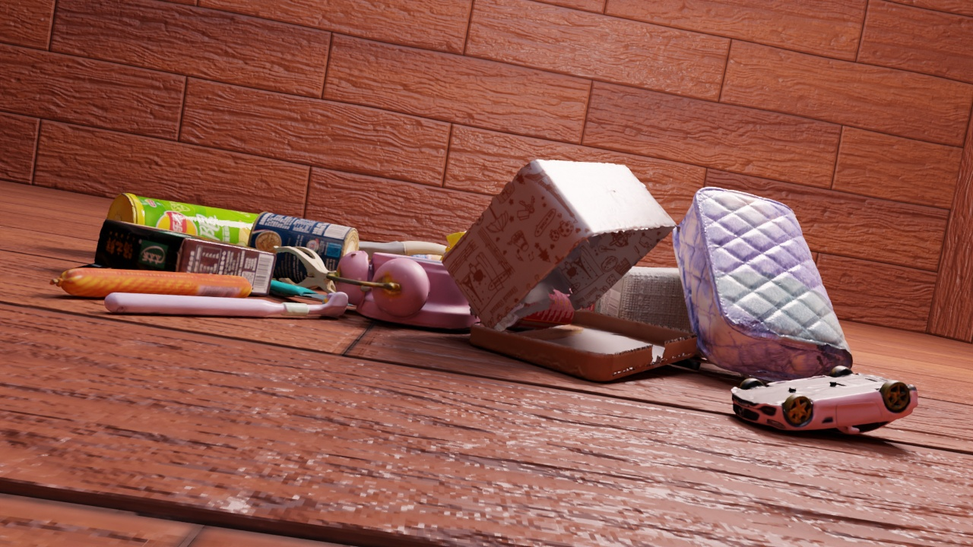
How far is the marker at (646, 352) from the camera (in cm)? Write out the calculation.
Edges: (581, 351), (697, 350)
Actual size across the line of sight ≈ 10.9 cm
Size in pixels = √((697 - 581)² + (351 - 350)²) = 116 px
Focal length ≈ 700 px
Distance = focal length × actual size / size in pixels = 700 × 10.9 / 116 = 65.8 cm
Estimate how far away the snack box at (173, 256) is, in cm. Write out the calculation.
Edges: (98, 242), (271, 273)
Actual size across the line of sight ≈ 15.7 cm
Size in pixels = √((271 - 98)² + (273 - 242)²) = 176 px
Distance = focal length × actual size / size in pixels = 700 × 15.7 / 176 = 62.4 cm
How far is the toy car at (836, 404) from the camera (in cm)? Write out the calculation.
Edges: (731, 393), (917, 404)
Actual size across the line of sight ≈ 12.2 cm
Size in pixels = √((917 - 731)² + (404 - 393)²) = 186 px
Distance = focal length × actual size / size in pixels = 700 × 12.2 / 186 = 45.9 cm
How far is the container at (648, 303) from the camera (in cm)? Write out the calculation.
Edges: (594, 306), (691, 326)
Actual size across the line of sight ≈ 10.6 cm
Size in pixels = √((691 - 594)² + (326 - 306)²) = 99 px
Distance = focal length × actual size / size in pixels = 700 × 10.6 / 99 = 74.9 cm
